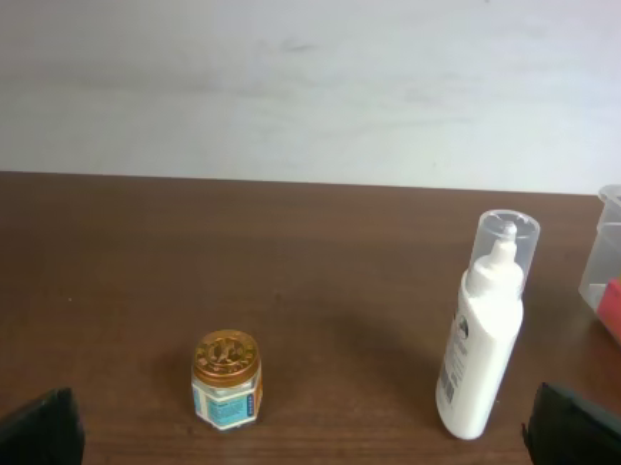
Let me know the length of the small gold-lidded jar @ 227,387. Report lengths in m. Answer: Roughly 0.060 metres
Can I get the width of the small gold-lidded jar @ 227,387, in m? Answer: Roughly 0.040 metres
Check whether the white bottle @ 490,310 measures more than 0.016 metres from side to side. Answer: Yes
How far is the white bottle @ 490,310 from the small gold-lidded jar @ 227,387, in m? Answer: Roughly 0.151 metres
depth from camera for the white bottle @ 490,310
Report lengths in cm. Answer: Roughly 23.9 centimetres
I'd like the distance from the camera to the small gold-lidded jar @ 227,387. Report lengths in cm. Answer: Roughly 26.6 centimetres
